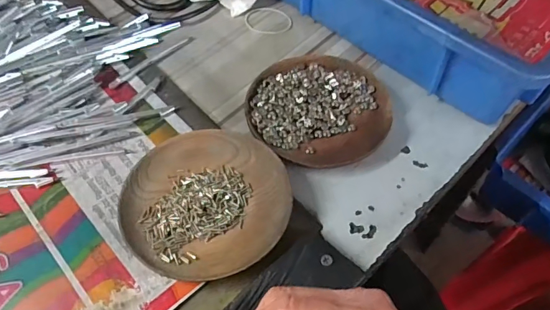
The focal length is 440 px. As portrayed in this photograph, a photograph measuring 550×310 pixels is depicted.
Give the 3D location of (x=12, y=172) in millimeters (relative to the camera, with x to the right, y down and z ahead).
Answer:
(-197, 13, 328)

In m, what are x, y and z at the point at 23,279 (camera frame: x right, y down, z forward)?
(-0.165, 0.082, 0.287)

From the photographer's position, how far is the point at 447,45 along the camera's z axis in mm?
319

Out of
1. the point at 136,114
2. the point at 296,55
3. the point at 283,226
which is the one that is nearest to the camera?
the point at 283,226

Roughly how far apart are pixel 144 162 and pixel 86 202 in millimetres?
51

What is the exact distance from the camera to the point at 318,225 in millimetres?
311

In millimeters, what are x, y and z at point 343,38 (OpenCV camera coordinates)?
(66, -112, 423)

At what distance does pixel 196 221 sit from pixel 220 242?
22 millimetres

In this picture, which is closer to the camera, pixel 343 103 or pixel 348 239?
pixel 348 239

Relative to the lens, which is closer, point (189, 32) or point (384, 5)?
point (384, 5)

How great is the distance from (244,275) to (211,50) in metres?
0.228

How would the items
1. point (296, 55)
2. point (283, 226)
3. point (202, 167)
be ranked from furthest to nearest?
point (296, 55) > point (202, 167) > point (283, 226)

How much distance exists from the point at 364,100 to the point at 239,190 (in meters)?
0.133

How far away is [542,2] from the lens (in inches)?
17.80

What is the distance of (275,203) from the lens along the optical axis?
303mm

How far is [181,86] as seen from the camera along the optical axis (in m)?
0.390

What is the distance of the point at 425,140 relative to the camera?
1.157 feet

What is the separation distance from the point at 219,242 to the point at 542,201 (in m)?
0.335

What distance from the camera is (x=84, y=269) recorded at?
29.1 cm

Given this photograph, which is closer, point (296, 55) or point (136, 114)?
point (136, 114)

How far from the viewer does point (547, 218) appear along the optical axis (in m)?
0.438

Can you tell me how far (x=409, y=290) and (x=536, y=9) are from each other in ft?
1.060

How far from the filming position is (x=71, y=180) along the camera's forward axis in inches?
12.97
